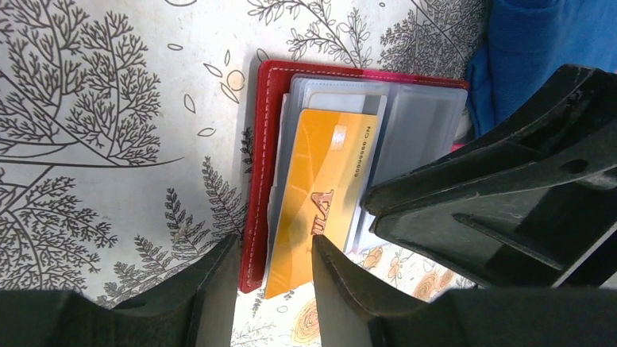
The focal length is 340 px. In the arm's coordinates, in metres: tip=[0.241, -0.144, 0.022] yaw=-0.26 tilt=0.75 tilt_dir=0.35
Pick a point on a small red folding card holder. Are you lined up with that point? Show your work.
Small red folding card holder: pixel (276, 71)
Going straight down, the gripper lands at: (277, 237)
Gap right in the picture ≈ 0.006 m
Gap up in the picture ≈ 0.069 m
Picture right, in the arm's axes = (cos(yaw), sin(yaw)) = (cos(-0.26), sin(-0.26)) = (0.966, -0.257)
Picture up, in the arm's axes = (-sin(yaw), cos(yaw)) = (0.257, 0.966)
Move = gap right · picture right + gap up · picture up = 0.006 · (0.966, -0.257) + 0.069 · (0.257, 0.966) = (0.024, 0.065) m
Goal = tip + move = (0.241, -0.144) + (0.024, 0.065) = (0.265, -0.079) m
Length of the move = √(0.024² + 0.065²) = 0.069 m
Lined up (within 0.02 m)? 0.069 ≥ 0.02, so no
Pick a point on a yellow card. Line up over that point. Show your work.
Yellow card: pixel (335, 140)
Going straight down, the gripper lands at: (277, 237)
Gap right in the picture ≈ 0.029 m
Gap up in the picture ≈ 0.040 m
Picture right, in the arm's axes = (cos(yaw), sin(yaw)) = (cos(-0.26), sin(-0.26)) = (0.966, -0.257)
Picture up, in the arm's axes = (-sin(yaw), cos(yaw)) = (0.257, 0.966)
Move = gap right · picture right + gap up · picture up = 0.029 · (0.966, -0.257) + 0.040 · (0.257, 0.966) = (0.038, 0.031) m
Goal = tip + move = (0.241, -0.144) + (0.038, 0.031) = (0.279, -0.113) m
Length of the move = √(0.038² + 0.031²) = 0.049 m
Already lined up (within 0.02 m)? 0.049 ≥ 0.02, so no
